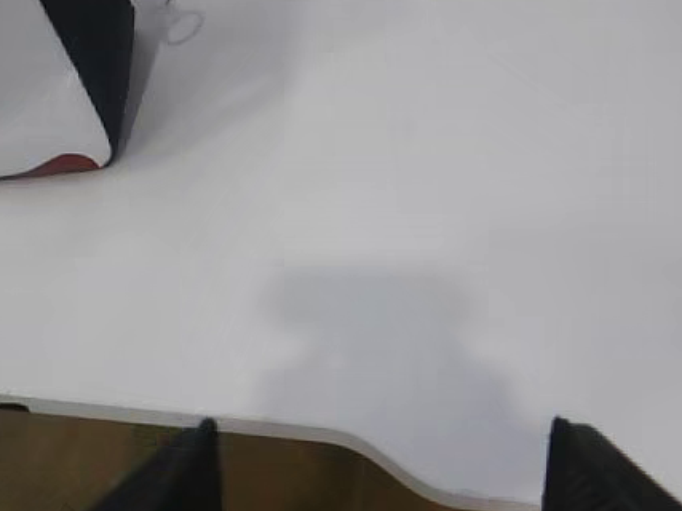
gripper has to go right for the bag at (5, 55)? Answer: No
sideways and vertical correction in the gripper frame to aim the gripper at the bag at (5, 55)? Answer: Left by 6.8 in, up by 1.2 in
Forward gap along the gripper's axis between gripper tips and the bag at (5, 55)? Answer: 11.7 in
